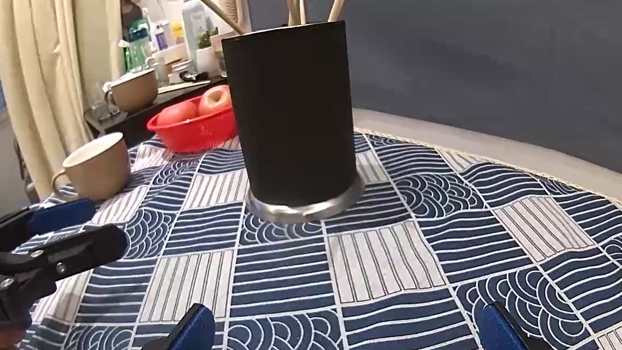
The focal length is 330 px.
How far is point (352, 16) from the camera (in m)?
0.44
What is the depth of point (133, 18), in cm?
88.1
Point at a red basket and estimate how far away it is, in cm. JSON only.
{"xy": [196, 134], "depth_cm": 43.0}
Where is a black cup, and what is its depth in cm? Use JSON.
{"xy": [288, 76], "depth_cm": 22.6}
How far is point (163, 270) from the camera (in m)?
0.24
